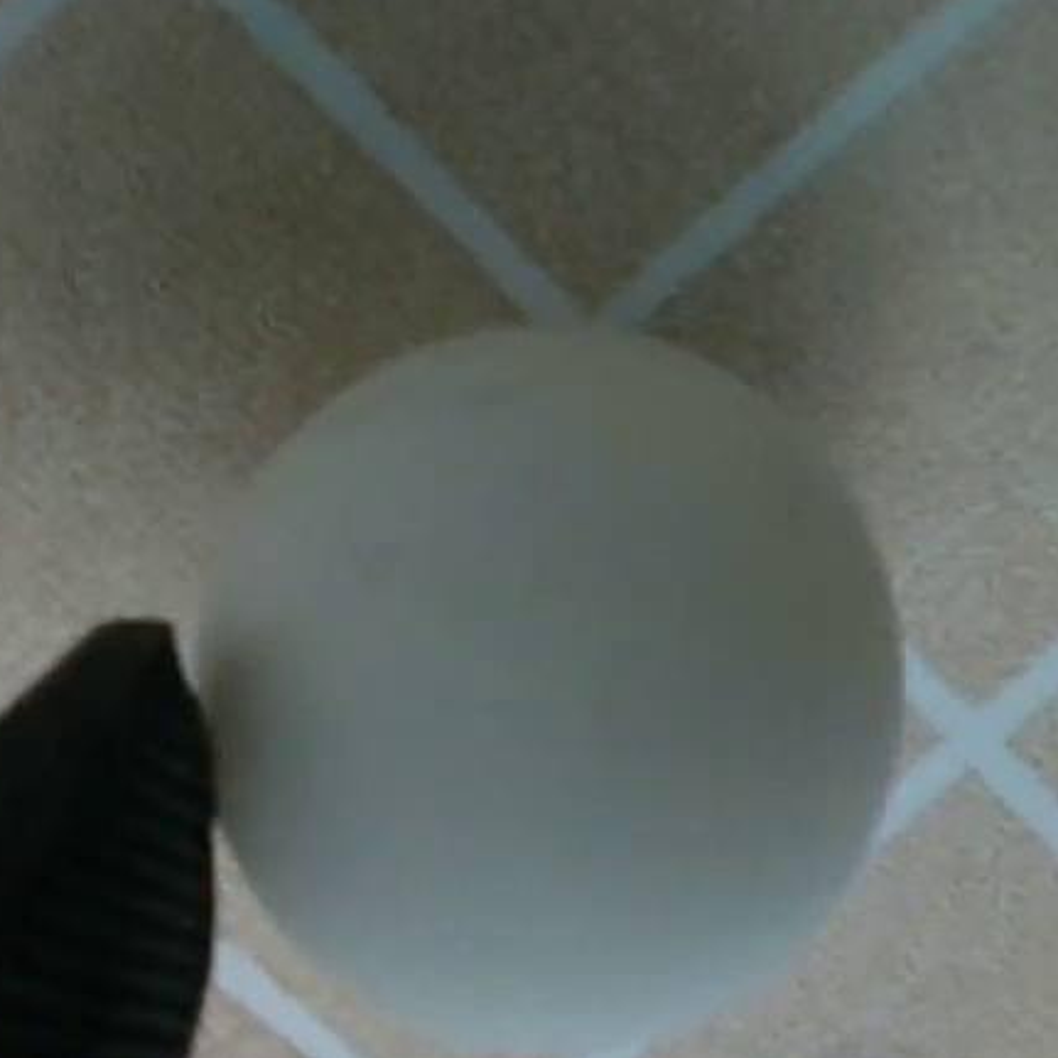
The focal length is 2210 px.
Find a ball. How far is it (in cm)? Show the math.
Pixel: (543, 641)
Edges: (216, 753), (894, 624)
Size in pixels = √((894 − 216)² + (753 − 624)²) = 690 px
Physical size ≈ 3.6 cm
Depth = focal length × physical size ÷ size in pixels = 2210 × 3.6 ÷ 690 = 11.5 cm
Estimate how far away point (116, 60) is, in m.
0.13
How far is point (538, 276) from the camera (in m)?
0.14
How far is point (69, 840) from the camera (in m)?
0.09
